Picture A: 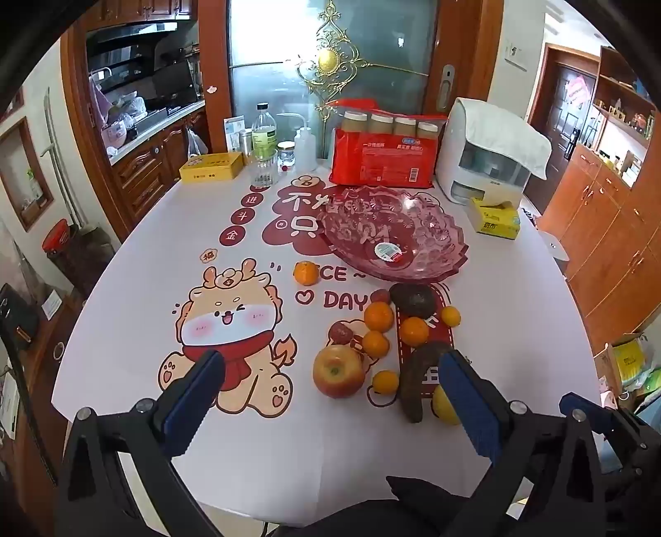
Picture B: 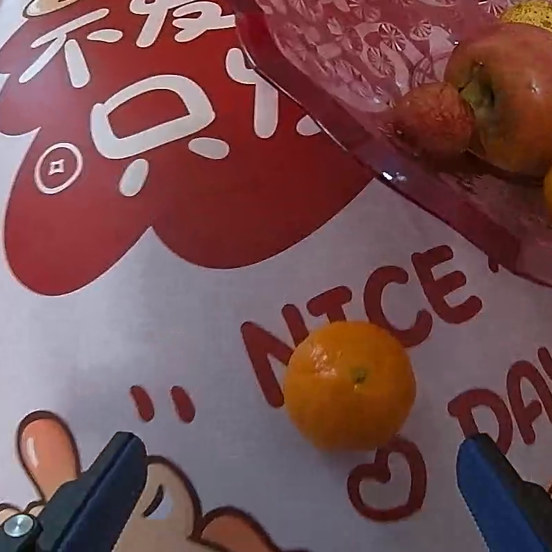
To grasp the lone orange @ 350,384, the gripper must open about 4.0 cm.
